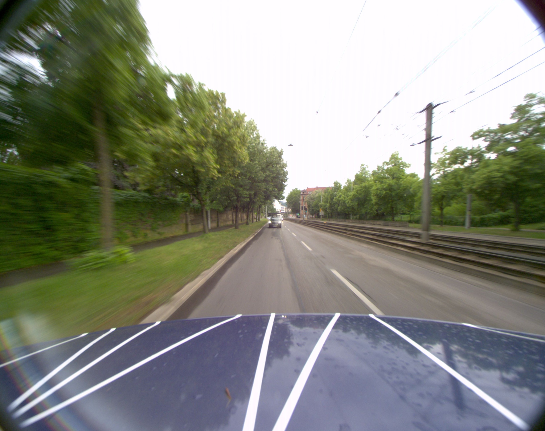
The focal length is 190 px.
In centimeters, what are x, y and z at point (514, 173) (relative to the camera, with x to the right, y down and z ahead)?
(1908, -345, 1517)

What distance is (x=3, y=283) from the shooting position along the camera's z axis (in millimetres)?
4618

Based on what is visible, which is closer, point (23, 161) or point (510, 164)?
point (23, 161)

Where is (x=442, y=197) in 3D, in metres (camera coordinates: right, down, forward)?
(20.92, -2.47, 23.63)

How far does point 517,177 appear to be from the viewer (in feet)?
49.6

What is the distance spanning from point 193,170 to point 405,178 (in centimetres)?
3180

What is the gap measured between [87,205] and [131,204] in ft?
8.16

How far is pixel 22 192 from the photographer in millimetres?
5475

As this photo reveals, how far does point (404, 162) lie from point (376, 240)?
85.7ft

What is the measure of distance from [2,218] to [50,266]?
1.75 meters

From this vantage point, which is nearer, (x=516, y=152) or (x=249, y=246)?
(x=249, y=246)

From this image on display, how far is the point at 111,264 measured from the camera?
472cm

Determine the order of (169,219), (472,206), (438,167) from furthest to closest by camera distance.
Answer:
1. (472,206)
2. (438,167)
3. (169,219)

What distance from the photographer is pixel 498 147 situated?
16.6 metres

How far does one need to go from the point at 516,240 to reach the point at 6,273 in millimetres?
26748

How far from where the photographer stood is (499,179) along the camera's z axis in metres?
15.9

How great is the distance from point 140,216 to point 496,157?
27275 millimetres

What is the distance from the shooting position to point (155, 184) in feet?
41.6

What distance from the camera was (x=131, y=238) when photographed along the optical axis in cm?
992

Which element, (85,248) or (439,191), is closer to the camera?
(85,248)

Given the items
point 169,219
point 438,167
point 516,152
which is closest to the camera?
point 169,219

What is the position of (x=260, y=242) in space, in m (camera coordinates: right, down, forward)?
(-0.82, 1.58, 12.27)

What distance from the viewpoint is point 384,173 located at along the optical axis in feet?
110
